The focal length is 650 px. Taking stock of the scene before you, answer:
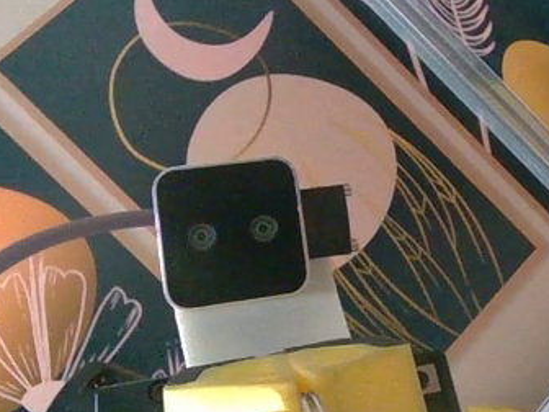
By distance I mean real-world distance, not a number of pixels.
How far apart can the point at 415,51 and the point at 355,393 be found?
0.751 m

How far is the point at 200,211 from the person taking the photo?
19.3cm

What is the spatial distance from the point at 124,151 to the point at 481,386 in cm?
51.0

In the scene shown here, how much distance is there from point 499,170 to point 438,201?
0.091 meters

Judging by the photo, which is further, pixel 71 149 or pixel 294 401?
pixel 71 149

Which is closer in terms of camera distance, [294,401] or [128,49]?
[294,401]

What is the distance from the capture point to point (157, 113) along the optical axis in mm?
789

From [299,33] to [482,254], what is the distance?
35.9 cm

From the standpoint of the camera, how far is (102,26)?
0.795 meters

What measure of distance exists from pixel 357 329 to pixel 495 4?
0.405 m

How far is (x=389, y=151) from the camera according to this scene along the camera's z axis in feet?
2.615

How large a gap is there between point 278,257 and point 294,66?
2.092ft

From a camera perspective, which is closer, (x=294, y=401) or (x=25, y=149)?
(x=294, y=401)

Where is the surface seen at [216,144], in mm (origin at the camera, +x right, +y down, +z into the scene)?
(-67, -73, 789)

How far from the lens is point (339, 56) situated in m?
0.806

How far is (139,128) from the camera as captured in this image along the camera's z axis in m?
0.786

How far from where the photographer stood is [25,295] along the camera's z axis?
761 mm

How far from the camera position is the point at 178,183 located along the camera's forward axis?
7.58 inches

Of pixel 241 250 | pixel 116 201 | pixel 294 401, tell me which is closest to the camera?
pixel 294 401

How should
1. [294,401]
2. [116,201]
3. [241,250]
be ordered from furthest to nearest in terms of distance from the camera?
[116,201], [241,250], [294,401]

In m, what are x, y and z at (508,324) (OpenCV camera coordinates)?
(0.292, 0.149, 0.775)

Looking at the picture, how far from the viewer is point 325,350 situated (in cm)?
15.3

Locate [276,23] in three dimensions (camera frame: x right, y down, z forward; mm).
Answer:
(4, -226, 807)
